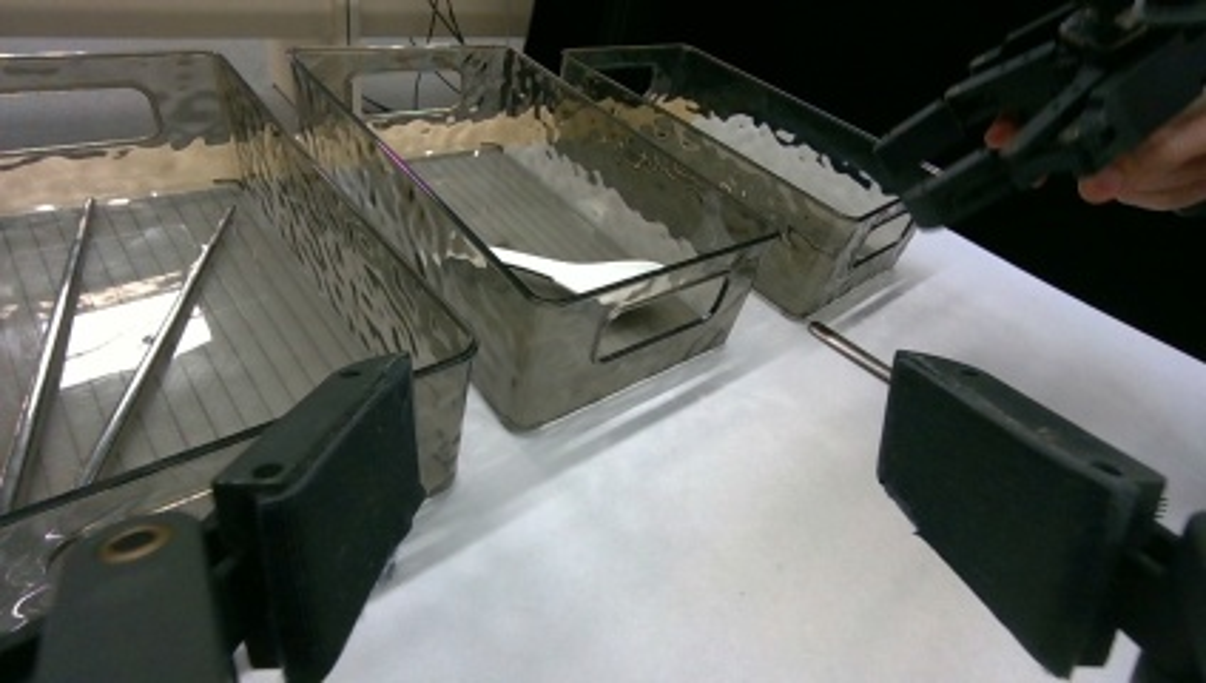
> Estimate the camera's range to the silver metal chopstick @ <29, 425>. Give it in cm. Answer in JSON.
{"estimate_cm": 22.5}
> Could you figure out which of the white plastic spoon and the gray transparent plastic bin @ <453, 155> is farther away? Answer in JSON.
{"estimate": "gray transparent plastic bin"}
